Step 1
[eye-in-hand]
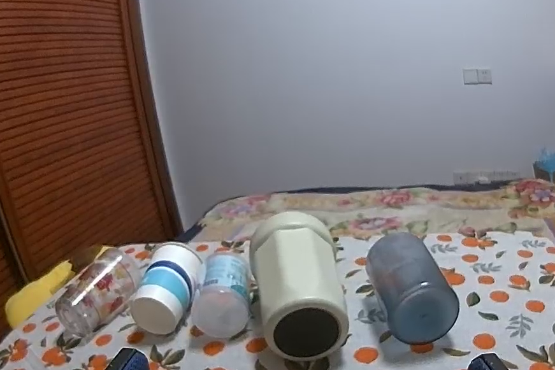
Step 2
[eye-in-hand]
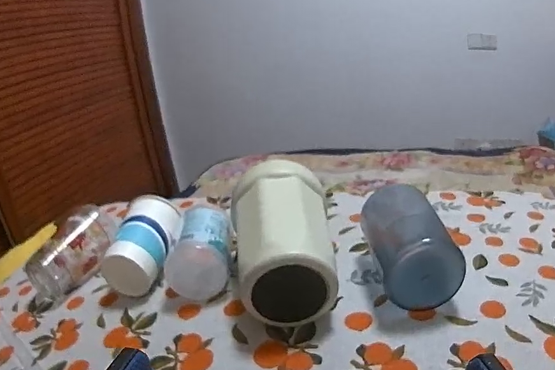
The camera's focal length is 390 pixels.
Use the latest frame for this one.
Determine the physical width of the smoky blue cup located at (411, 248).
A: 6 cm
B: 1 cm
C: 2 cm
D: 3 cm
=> A
